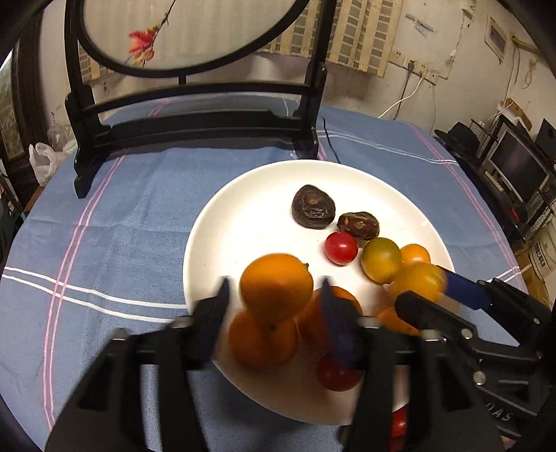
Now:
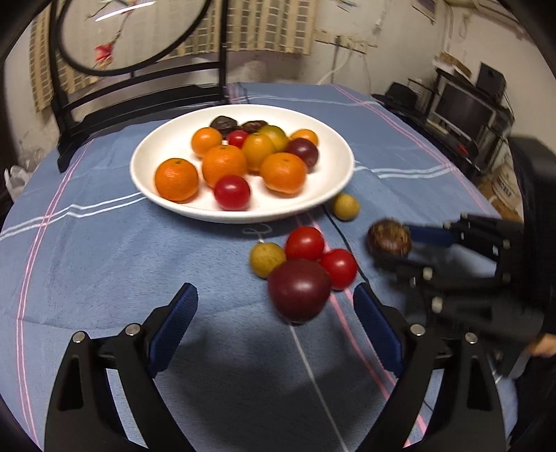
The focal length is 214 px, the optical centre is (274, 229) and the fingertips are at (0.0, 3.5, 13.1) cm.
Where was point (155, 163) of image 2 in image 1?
[215, 259]
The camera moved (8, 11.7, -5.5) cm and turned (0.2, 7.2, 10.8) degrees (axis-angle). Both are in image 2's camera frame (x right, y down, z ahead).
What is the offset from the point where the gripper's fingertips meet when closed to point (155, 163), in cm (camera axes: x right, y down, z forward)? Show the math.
In image 1: (215, 259)
Lens distortion: too large to triangulate
Depth by eye ≈ 21.7 cm
Right of the camera ≈ -14.2 cm
Down from the camera ≈ -7.8 cm
Offset = (right, down, depth) - fingertips = (-14.2, -7.8, 21.7) - (0.0, 3.5, 13.1) = (-14.2, -11.3, 8.6) cm
Between the fingers? no
